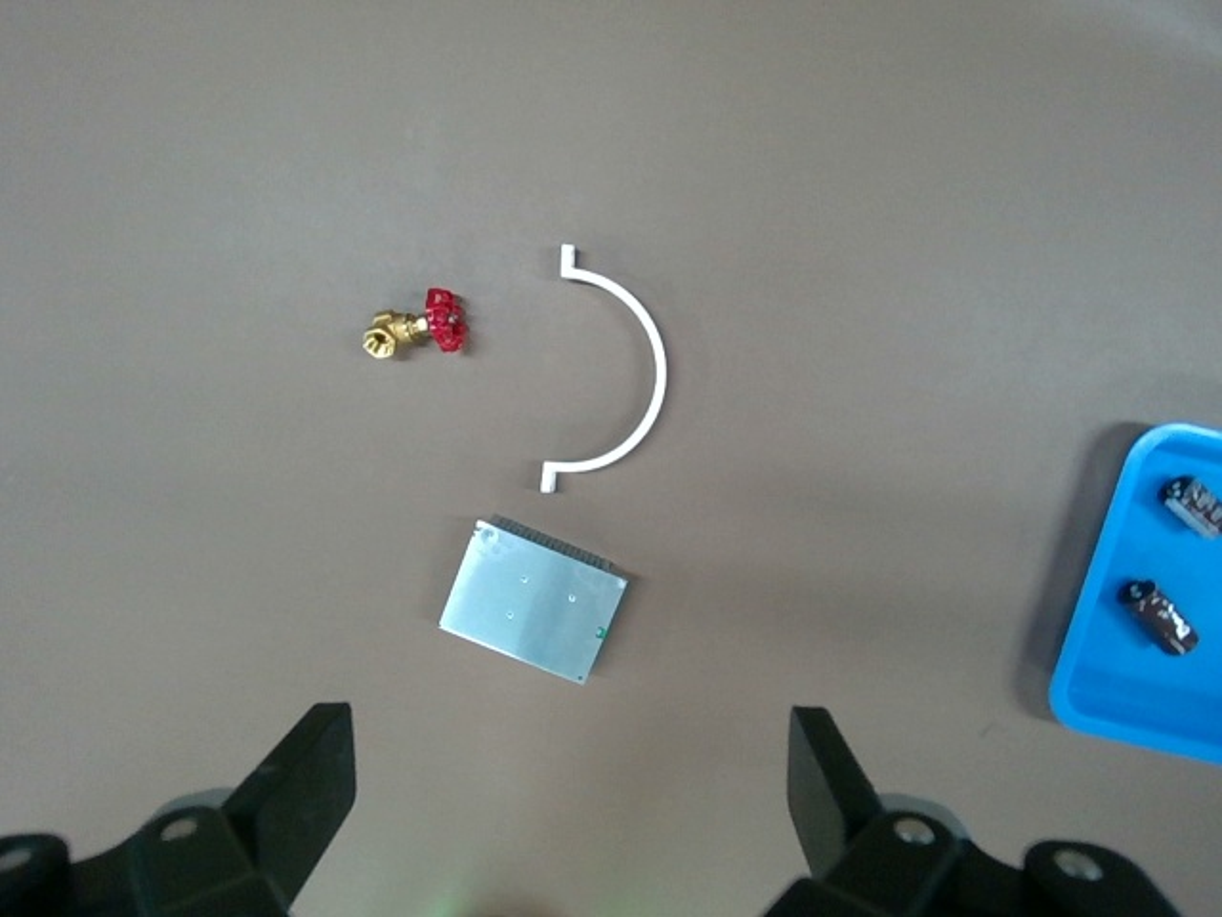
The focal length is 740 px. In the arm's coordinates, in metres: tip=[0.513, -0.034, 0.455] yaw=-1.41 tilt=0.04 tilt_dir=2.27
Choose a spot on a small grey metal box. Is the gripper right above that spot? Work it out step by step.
Small grey metal box: pixel (531, 597)
Going straight down, the gripper lands at: (624, 481)
Error right in the image ≈ -0.075 m
Error up in the image ≈ -0.089 m
Image right, in the arm's axes = (cos(yaw), sin(yaw)) = (cos(-1.41), sin(-1.41)) = (0.160, -0.987)
Image up, in the arm's axes = (-sin(yaw), cos(yaw)) = (0.987, 0.160)
Move = error right * image right + error up * image up = -0.075 * (0.160, -0.987) + (-0.089) * (0.987, 0.160) = (-0.100, 0.060) m
Target = tip + move = (0.513, -0.034) + (-0.100, 0.060) = (0.413, 0.026) m
Length of the move = sqrt((-0.100)^2 + 0.060^2) = 0.117 m
Lined up (within 0.02 m)? 0.117 >= 0.02, so no
